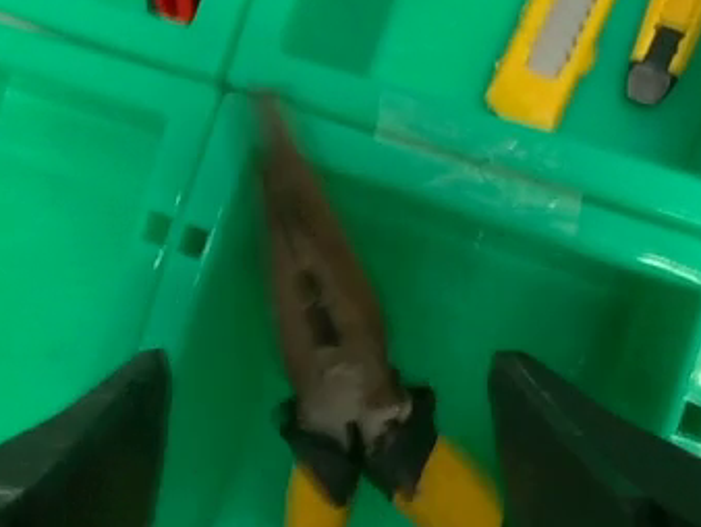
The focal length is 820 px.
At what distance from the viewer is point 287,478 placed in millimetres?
249

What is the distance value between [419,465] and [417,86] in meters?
0.12

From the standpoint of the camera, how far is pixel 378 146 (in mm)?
174

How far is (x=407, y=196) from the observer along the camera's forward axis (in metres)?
0.18

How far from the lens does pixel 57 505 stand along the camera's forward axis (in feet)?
0.31

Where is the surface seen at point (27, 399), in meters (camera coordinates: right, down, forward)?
(-0.106, 0.045, 0.268)

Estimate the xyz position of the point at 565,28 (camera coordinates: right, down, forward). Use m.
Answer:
(0.062, -0.068, 0.236)

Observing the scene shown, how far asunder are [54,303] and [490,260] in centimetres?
14.2

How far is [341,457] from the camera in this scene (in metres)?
0.20

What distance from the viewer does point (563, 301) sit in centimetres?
23.6

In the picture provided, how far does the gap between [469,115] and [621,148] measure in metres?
0.08

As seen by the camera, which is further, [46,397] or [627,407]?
[46,397]

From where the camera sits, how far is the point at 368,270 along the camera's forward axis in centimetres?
24.9

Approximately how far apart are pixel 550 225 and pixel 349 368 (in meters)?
0.06

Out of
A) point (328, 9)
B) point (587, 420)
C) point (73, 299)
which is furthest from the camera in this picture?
point (73, 299)

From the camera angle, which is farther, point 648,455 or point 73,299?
point 73,299

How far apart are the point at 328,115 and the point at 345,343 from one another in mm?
52

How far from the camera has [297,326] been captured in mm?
190

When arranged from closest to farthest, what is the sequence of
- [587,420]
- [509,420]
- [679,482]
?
[679,482] → [587,420] → [509,420]

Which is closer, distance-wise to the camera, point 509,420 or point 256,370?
point 509,420

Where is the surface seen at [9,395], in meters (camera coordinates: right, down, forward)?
(-0.113, 0.044, 0.269)

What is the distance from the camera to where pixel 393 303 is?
24.7cm
